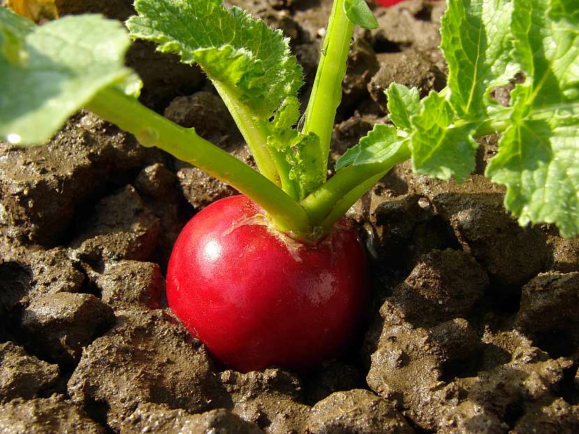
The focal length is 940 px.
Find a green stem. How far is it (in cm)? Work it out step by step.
Position in the image: (199, 156)
Opposite edges: (97, 95), (308, 223)
Span in pixels = √((308 - 97)² + (223 - 95)²) = 247 px
Physical span ≈ 3.5 cm
Distance = focal length × physical span / span in pixels = 940 × 3.5 / 247 = 13.3 cm
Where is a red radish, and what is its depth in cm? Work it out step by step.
Position in the image: (264, 288)
Opposite edges: (169, 261), (359, 315)
Span in pixels = √((359 - 169)² + (315 - 261)²) = 198 px
Physical span ≈ 3.1 cm
Distance = focal length × physical span / span in pixels = 940 × 3.1 / 198 = 14.7 cm
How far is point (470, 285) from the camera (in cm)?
14.9
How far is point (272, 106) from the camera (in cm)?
14.3
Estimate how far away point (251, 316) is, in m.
0.14
